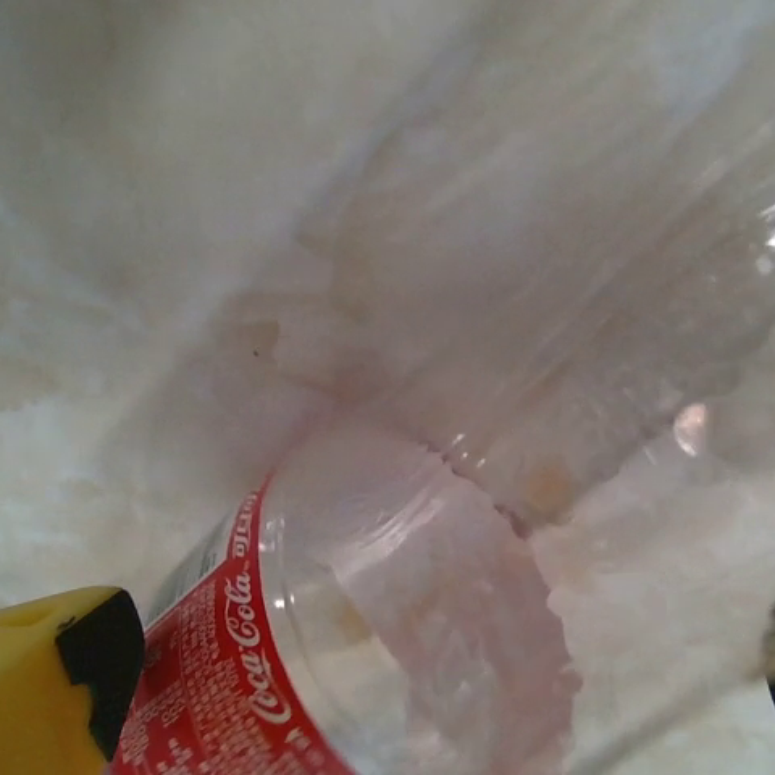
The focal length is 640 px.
[request] Relative to the gripper, how far over to the left or right is the red label in mm? Digits only. Positive means right.
[reply] -32
[request] up or down, gripper frame, gripper line to the red label, how far
Use mm. Digits only. Use signs: + is down.
[reply] 4
[request] Checking: how far is the red label from my camera right now in mm? Digits only.
[reply] 86
